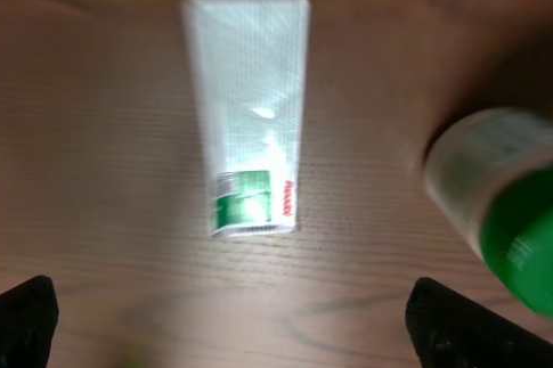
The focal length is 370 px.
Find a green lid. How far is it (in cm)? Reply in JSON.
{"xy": [536, 227], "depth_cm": 13.7}
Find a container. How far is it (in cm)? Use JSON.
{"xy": [507, 164], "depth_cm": 16.1}
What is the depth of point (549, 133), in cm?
16.7
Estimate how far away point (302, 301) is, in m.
0.274
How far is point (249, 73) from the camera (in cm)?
16.8
